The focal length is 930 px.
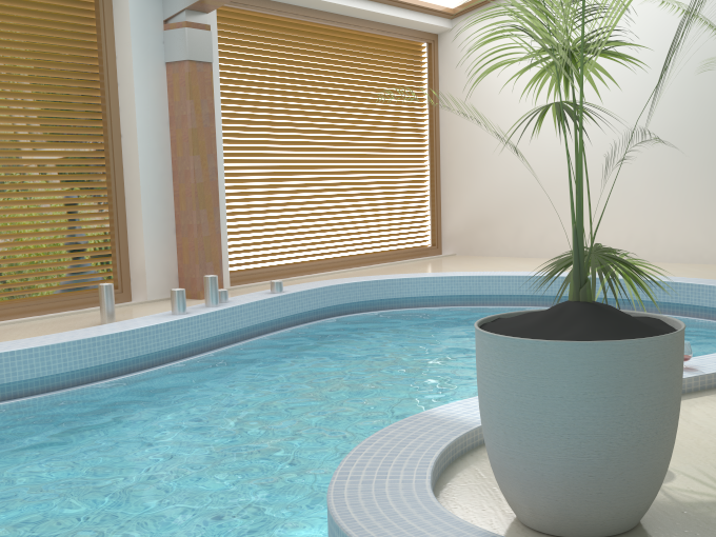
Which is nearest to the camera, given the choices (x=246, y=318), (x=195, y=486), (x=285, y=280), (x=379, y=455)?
(x=379, y=455)

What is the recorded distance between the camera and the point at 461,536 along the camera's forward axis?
105 inches

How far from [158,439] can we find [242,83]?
237 inches

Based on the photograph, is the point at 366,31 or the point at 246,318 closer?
the point at 246,318

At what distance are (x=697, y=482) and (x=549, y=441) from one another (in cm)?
93

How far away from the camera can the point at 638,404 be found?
2645mm

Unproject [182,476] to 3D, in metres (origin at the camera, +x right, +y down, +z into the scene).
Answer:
(-0.82, 0.98, 4.42)

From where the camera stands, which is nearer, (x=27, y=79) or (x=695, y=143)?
(x=27, y=79)

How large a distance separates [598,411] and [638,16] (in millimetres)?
9474

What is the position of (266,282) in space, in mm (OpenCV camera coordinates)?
(-960, 154, 9992)

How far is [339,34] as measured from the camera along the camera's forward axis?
11581 millimetres

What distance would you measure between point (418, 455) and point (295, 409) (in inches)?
88.2

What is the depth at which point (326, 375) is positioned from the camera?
21.5 feet

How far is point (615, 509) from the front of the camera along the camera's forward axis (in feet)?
8.95

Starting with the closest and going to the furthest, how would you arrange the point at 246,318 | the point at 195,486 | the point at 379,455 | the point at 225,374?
the point at 379,455
the point at 195,486
the point at 225,374
the point at 246,318

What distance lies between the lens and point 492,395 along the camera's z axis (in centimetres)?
282

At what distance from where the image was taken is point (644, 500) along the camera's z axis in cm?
277

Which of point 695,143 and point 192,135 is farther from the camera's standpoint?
point 695,143

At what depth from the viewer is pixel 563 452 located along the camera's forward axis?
105 inches

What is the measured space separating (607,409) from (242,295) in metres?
6.12

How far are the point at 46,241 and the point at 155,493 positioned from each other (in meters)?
4.83

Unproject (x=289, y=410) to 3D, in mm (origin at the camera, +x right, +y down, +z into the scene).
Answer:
(-412, 850, 5609)

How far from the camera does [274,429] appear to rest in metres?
5.20
